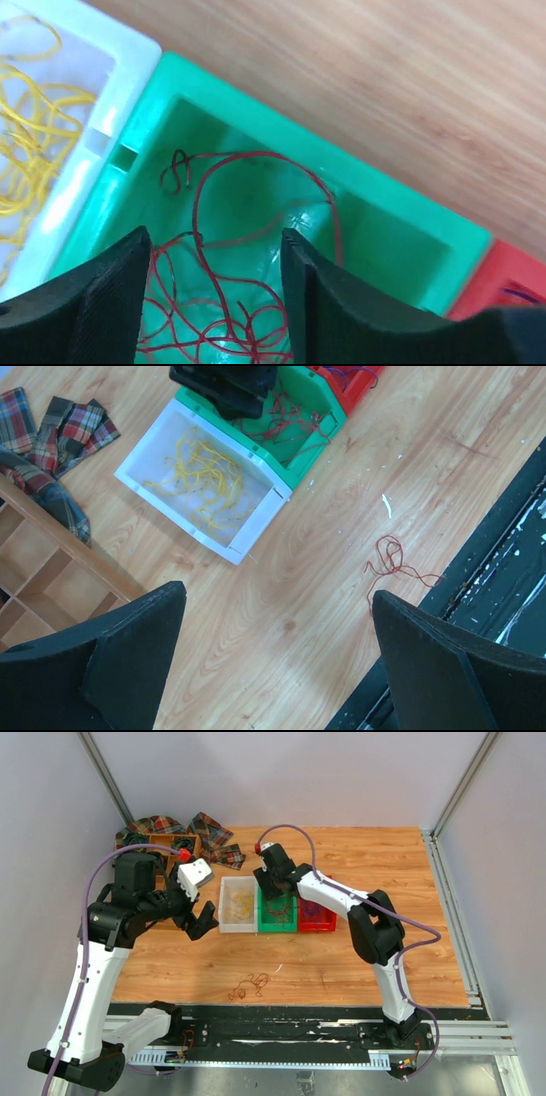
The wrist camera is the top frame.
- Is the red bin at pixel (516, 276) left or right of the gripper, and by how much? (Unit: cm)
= right: 9.9
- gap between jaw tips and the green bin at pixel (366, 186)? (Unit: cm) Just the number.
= 5.5
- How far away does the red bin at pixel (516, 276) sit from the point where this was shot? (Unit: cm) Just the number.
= 13.2
